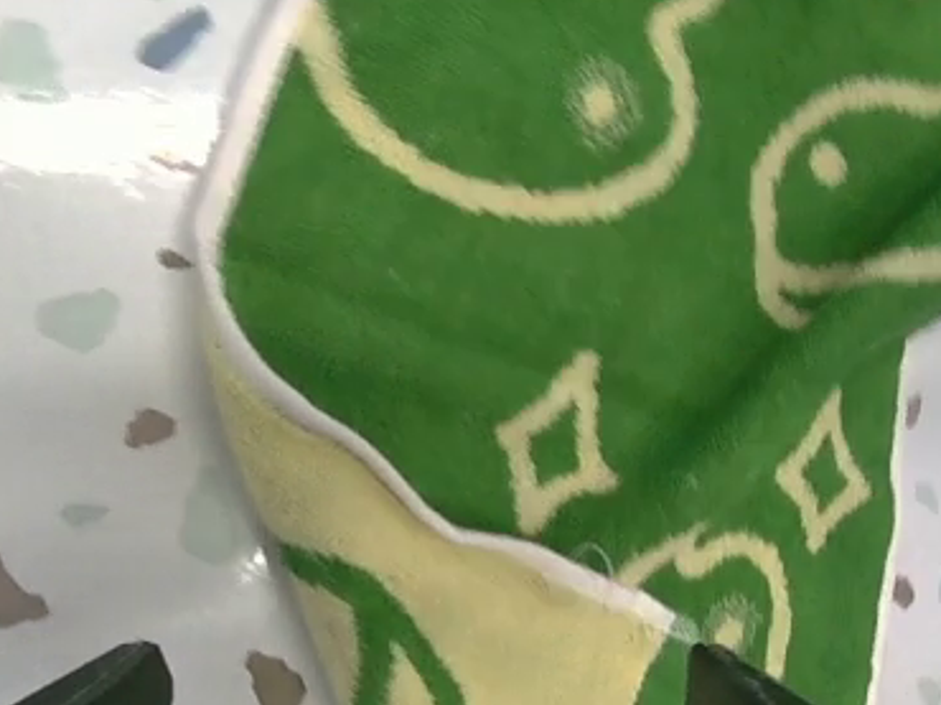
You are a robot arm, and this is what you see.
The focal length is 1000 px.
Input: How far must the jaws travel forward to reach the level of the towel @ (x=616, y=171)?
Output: About 13.5 cm, forward only.
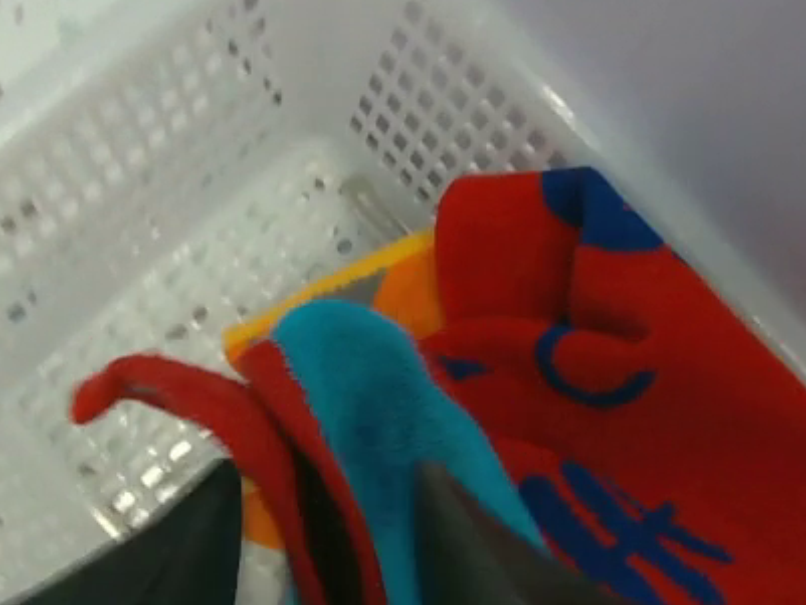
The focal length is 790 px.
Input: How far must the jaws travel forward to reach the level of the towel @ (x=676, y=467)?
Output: About 5.8 cm, forward only.
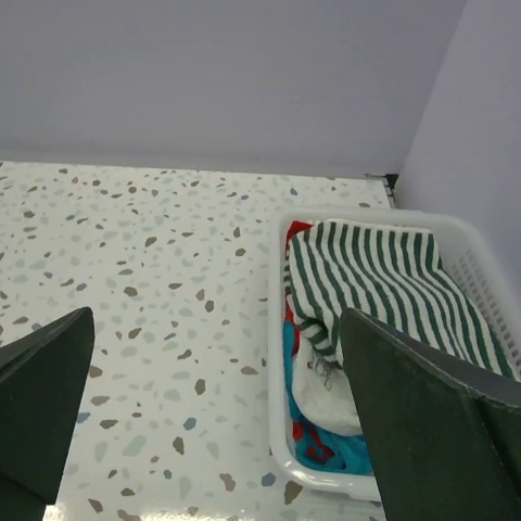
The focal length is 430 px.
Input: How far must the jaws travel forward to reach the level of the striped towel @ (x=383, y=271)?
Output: About 24.6 cm, forward only.
